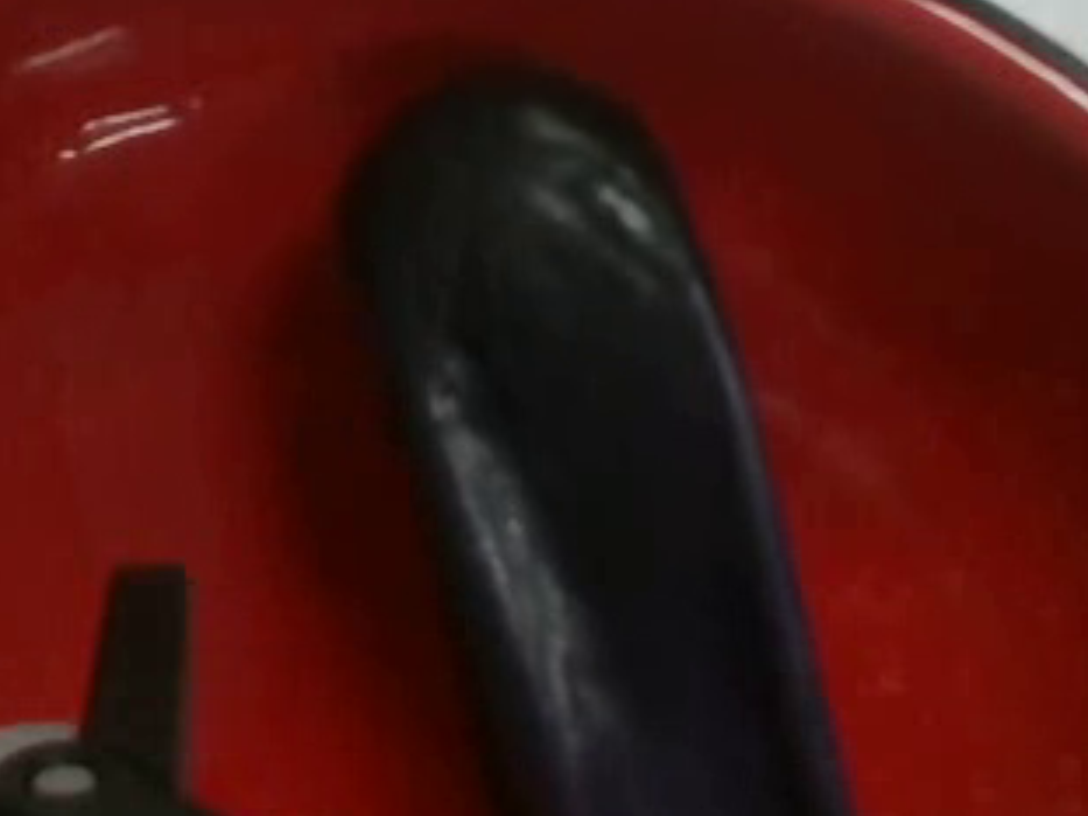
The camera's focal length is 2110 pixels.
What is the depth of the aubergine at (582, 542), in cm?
22.0
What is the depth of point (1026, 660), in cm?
24.9
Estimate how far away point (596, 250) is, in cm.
22.4
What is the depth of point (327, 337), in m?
0.26
